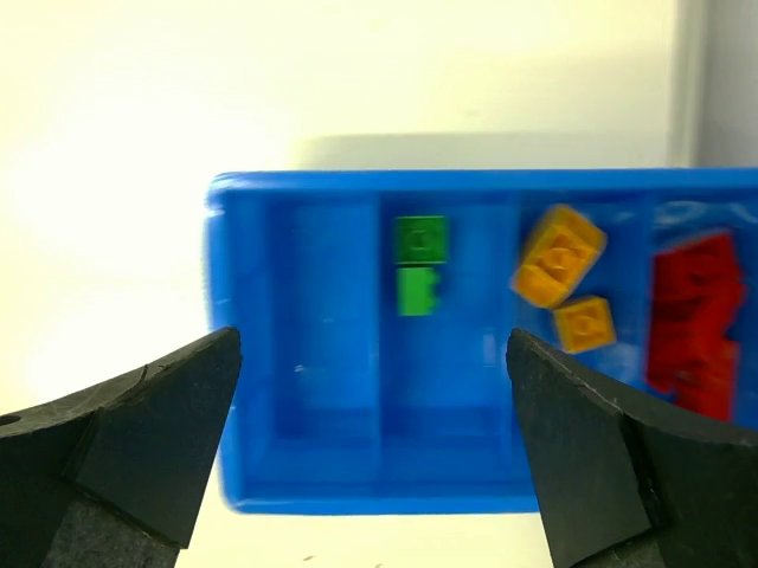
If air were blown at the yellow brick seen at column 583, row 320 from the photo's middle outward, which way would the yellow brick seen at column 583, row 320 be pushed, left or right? right
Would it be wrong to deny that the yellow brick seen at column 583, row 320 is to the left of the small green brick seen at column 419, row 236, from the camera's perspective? no
